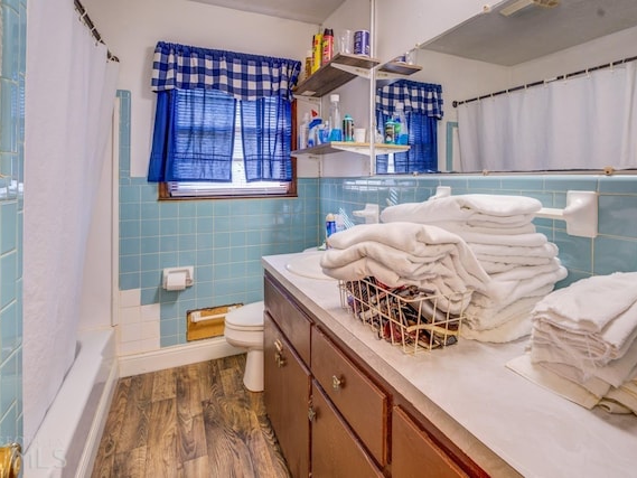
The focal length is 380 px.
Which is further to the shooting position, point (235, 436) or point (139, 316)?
point (139, 316)

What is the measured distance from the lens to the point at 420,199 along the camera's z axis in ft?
5.07

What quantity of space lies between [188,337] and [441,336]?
6.91 ft

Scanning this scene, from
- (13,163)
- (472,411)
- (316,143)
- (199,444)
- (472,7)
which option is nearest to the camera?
(472,411)

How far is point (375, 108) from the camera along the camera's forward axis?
1.84 m

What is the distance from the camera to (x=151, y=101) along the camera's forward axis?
2.33m

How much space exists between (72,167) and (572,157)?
1.70 metres

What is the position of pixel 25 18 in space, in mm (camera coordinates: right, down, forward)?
(-598, -451, 808)

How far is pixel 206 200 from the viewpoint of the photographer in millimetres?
2488

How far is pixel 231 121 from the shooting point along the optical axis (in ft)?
8.06

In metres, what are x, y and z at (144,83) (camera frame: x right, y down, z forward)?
(-1.02, -0.92, 2.31)

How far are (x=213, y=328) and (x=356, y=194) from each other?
133 centimetres

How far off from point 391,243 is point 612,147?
578 millimetres

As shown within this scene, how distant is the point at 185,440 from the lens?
1.79 m

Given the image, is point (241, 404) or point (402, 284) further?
point (241, 404)

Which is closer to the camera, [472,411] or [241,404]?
[472,411]

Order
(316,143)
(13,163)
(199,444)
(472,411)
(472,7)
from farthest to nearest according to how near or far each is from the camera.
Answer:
(316,143), (199,444), (472,7), (13,163), (472,411)

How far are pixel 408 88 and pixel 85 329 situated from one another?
218 cm

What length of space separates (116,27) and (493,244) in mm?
2390

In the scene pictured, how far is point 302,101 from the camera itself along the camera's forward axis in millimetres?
2668

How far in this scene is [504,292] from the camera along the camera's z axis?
32.4 inches

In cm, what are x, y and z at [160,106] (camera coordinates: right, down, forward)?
(-92, -78, 229)

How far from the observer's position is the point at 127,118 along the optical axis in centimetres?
228
